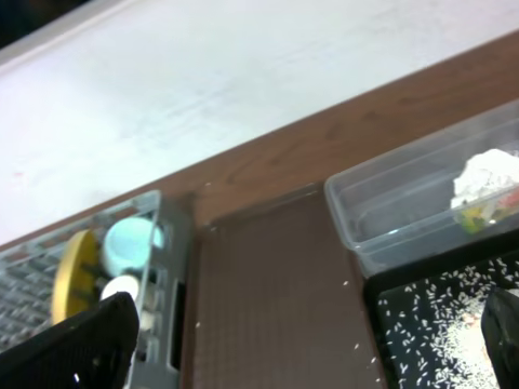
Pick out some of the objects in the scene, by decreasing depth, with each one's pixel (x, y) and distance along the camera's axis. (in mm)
- white cup: [127, 244], 613 mm
- dark brown mat: [278, 303], 549 mm
- yellow plate: [76, 277], 546 mm

